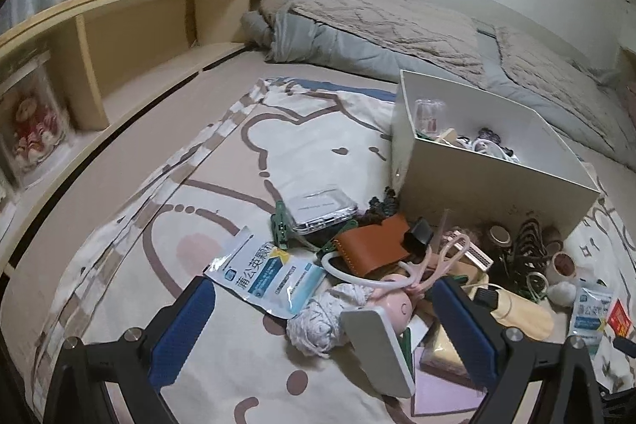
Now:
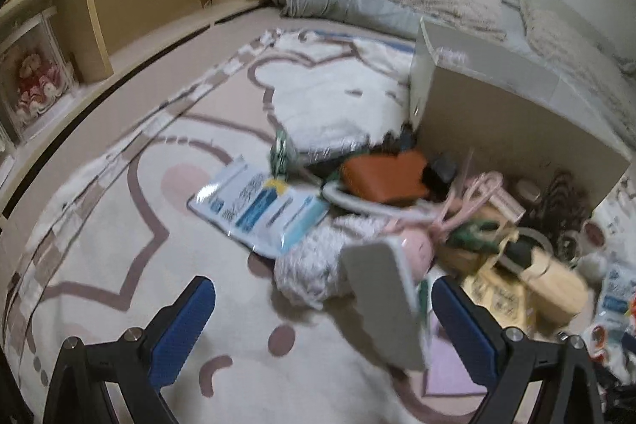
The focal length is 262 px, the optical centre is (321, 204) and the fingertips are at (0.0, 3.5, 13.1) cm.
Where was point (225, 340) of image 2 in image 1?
[251, 385]
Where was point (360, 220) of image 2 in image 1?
[353, 286]
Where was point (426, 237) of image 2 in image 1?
[407, 296]
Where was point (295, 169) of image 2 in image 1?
[294, 237]
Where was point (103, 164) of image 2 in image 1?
[117, 230]
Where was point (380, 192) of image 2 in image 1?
[368, 259]
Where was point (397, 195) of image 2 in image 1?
[382, 263]
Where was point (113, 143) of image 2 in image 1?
[122, 208]
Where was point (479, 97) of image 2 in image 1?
[452, 164]
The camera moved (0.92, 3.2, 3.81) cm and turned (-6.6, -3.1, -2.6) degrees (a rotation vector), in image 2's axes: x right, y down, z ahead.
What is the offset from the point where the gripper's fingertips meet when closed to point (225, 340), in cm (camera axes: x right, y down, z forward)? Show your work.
In image 1: (251, 385)
Lens distortion: too large to triangulate
Depth by eye: about 13.3 cm
Right of the camera: about -5.7 cm
Down from the camera: about 8.1 cm
From the fingertips = (right, down, depth) - fingertips = (-5.7, 8.1, 13.3) - (0.0, 3.5, 13.1) = (-5.7, 4.6, 0.2) cm
If I closed now, would that point be between the fingertips? no
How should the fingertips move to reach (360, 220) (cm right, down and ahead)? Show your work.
In image 1: (353, 286)
Lens distortion: too large to triangulate
Depth by eye: about 15.8 cm
Right of the camera = (x - centre x) * depth / focal length = (360 - 321) * 15.8 / 262 = 2.4 cm
Down from the camera = (y - centre y) * depth / focal length = (220 - 204) * 15.8 / 262 = 1.0 cm
From the fingertips = (right, down, depth) - fingertips = (2.4, 1.0, 15.8) - (0.0, 3.5, 13.1) = (2.4, -2.5, 2.7) cm
If I closed now, would that point be between the fingertips? no
